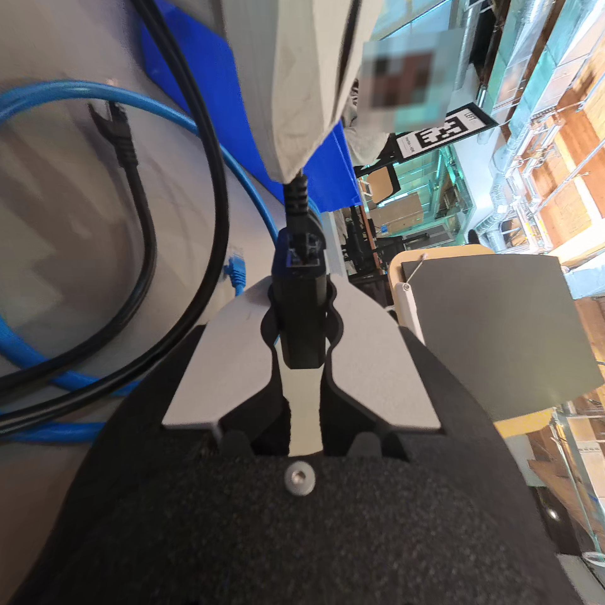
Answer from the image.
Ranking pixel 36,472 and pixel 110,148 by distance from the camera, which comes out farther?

It would be pixel 110,148.

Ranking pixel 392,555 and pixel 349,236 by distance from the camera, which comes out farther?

It would be pixel 349,236.

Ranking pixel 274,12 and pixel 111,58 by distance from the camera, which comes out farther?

It would be pixel 111,58.

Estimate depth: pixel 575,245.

The depth is 316.9 centimeters.

